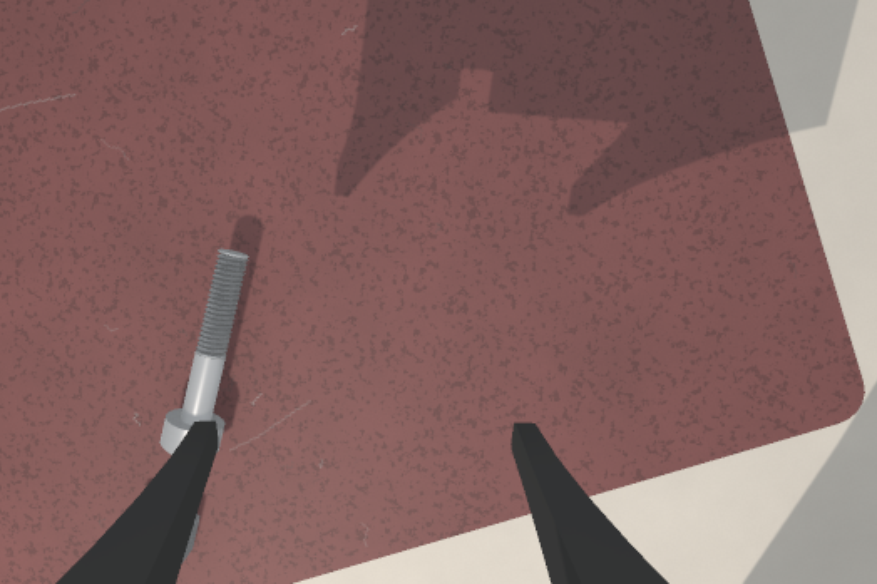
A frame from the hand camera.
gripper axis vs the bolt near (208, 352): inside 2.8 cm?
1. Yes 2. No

2.

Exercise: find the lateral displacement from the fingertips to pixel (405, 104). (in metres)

Right 0.015 m.

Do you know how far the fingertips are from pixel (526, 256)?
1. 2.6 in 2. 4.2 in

2.

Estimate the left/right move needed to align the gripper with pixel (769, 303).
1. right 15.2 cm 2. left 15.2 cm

1.

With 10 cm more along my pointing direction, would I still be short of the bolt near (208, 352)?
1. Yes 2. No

2.

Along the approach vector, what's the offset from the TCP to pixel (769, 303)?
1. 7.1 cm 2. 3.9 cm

1.

